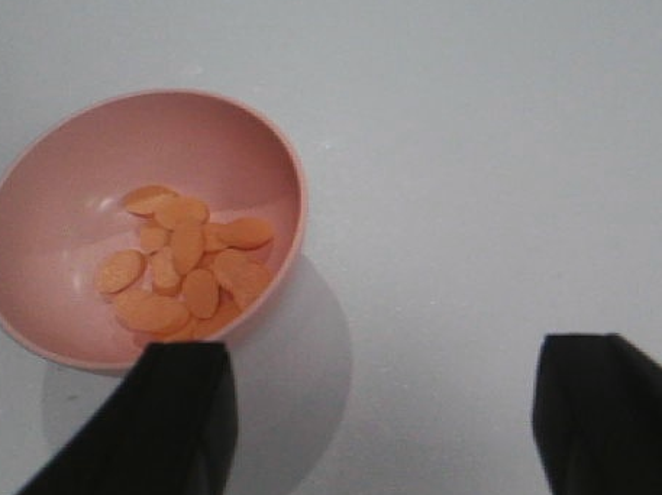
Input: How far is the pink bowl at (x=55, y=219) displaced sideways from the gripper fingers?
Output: 15 cm to the left
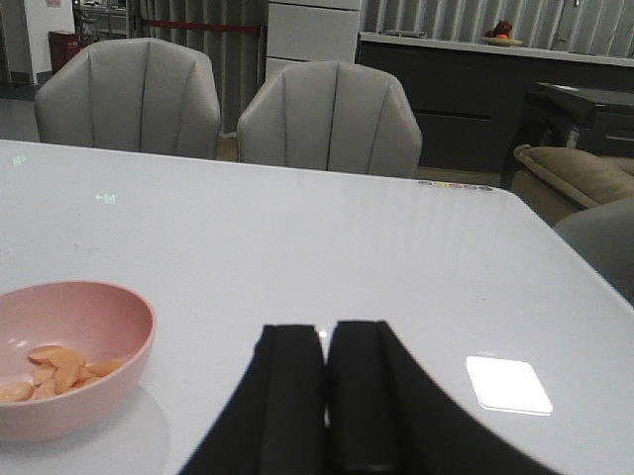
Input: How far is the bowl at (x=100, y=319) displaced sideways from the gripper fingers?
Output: 17 cm to the left
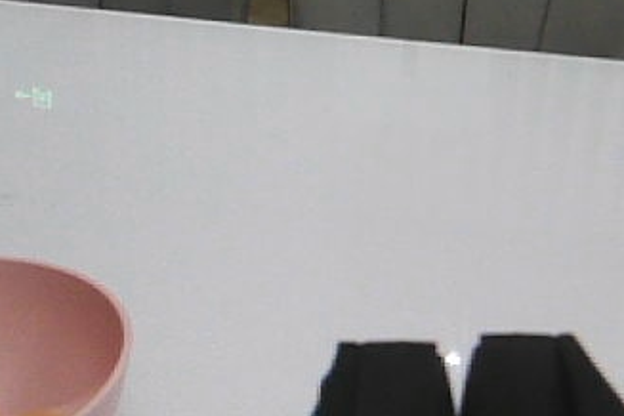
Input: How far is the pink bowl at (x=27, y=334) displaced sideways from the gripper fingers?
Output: 17 cm to the left
